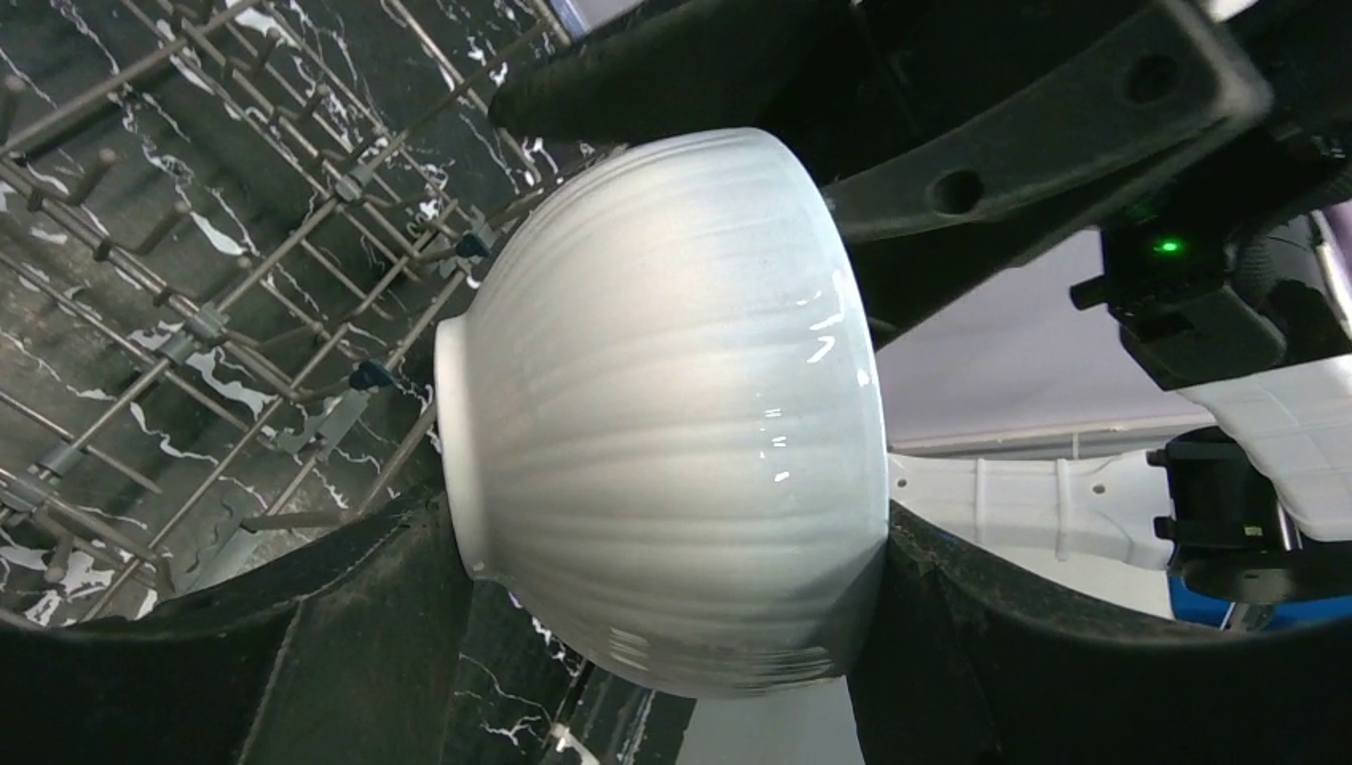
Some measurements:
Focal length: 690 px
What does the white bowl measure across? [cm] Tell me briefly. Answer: About 7.1 cm, judging by the image.
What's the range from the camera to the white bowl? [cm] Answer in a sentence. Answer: Its depth is about 9.9 cm.
